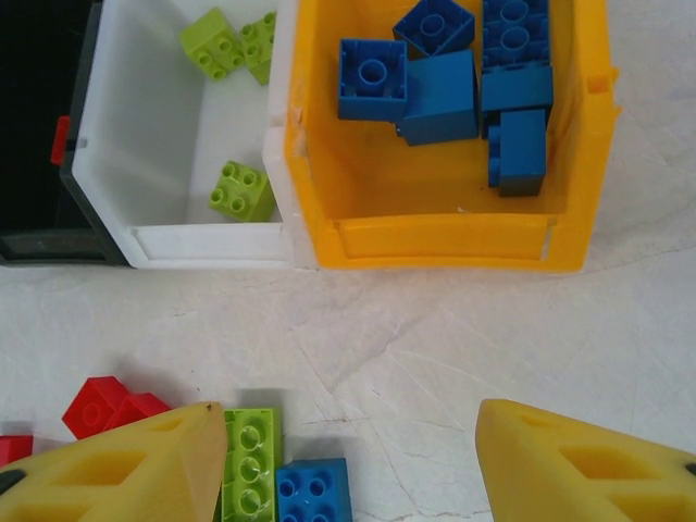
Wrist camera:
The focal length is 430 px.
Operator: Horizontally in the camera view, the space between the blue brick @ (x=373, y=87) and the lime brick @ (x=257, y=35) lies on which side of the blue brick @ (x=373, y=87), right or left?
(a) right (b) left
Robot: (b)
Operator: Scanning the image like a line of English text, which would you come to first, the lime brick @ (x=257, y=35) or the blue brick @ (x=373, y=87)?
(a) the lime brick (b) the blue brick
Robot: (a)
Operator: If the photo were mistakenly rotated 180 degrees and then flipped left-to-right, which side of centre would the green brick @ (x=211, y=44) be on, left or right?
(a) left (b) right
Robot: (a)
